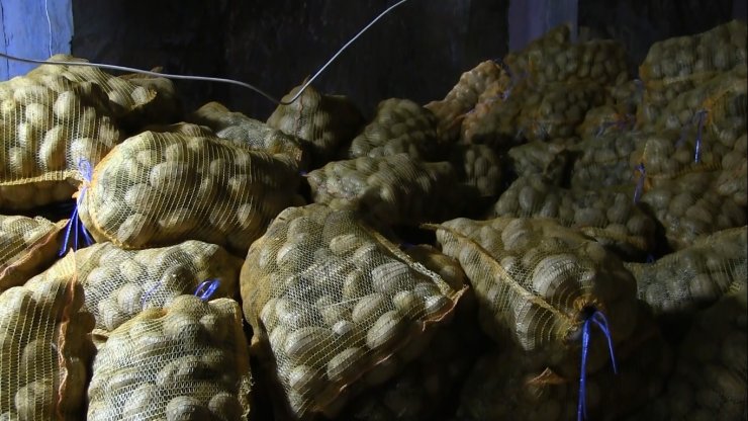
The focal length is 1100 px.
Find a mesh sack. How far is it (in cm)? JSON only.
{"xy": [186, 192], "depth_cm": 284.7}
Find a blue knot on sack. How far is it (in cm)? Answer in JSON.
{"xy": [74, 219], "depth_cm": 299.7}
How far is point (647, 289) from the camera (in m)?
2.703
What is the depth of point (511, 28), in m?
3.158
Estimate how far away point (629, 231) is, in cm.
304.4
